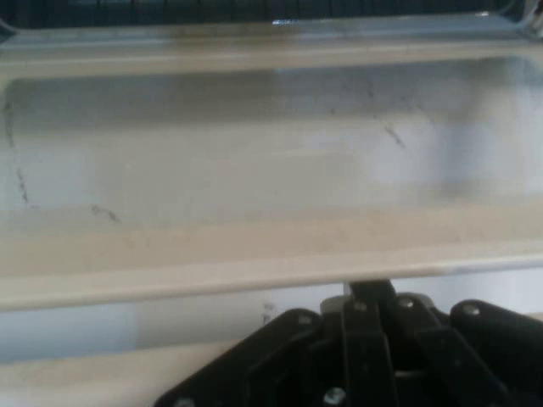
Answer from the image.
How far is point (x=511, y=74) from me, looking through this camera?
38.2 centimetres
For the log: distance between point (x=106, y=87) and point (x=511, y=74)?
29.2 centimetres
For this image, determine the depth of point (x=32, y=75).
35.2 centimetres
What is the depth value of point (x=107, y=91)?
35.5 centimetres
